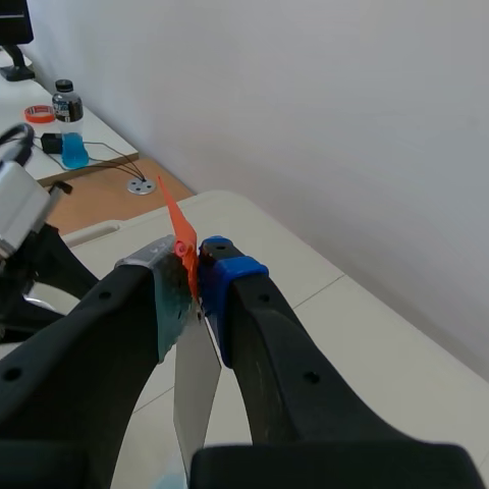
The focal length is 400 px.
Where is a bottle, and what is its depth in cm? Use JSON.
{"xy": [67, 102], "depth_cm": 93.7}
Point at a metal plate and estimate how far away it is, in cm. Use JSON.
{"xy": [138, 187], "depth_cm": 103.7}
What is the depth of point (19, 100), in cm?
129.4
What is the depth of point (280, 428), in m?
0.06
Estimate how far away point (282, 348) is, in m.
0.07
